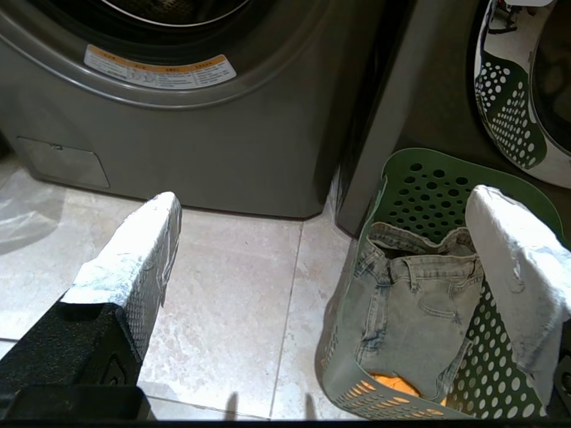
Q1. Tell me the distance between point x=17, y=177 and point x=229, y=204. (in mm) A rough figure will do.
A1. 504 millimeters

Q2. How long would a straight line from point x=522, y=398 to point x=450, y=99 be (mm)? A rough figure will do.
A2. 421 millimeters

Q3. what's the real distance point x=432, y=232 to point x=107, y=34
(in mm) A rough figure will do.
A3. 667 millimeters

Q4. How far does point x=229, y=204 lie from the point of view of this shot (mm)? A rough figure will do.
A4. 862 millimeters

Q5. Give me the range from the camera to point x=450, y=99. (in mm) A rough figure will do.
A5. 551 millimeters

Q6. Seen from the camera, which is farther off, point x=432, y=232 or point x=17, y=177?
A6. Point x=17, y=177

Q7. Which is closer: point x=107, y=34, point x=522, y=398?
A7. Point x=522, y=398

Q8. I'd like the distance from the camera to point x=286, y=383. (in mm) A rough figure will do.
A8. 703 millimeters

